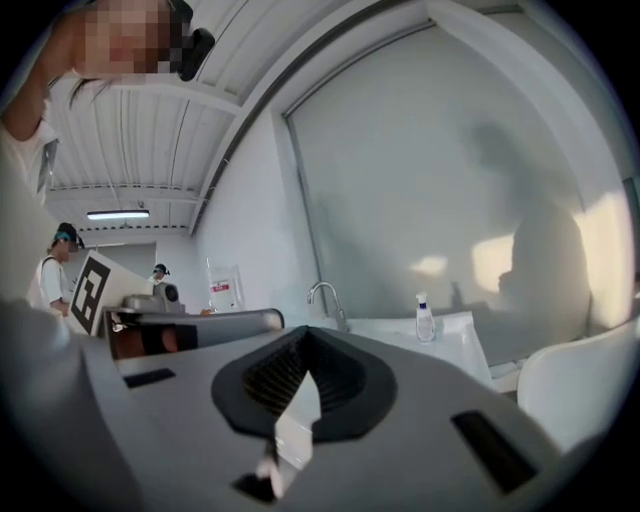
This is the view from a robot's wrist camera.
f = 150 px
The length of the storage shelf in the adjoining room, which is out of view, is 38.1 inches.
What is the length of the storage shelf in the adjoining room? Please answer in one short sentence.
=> The storage shelf is 38.1 inches long.
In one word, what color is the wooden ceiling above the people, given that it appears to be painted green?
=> White
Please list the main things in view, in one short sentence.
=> The view includes people wearing headgear, a faucet, a pump bottle, a white chair, a ceiling light and a black-and-white marker.
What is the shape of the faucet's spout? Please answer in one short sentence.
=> The faucet's spout is curved in an arch.
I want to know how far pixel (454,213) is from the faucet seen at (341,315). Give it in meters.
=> 0.651 m.
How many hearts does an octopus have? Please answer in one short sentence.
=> An octopus has three hearts.
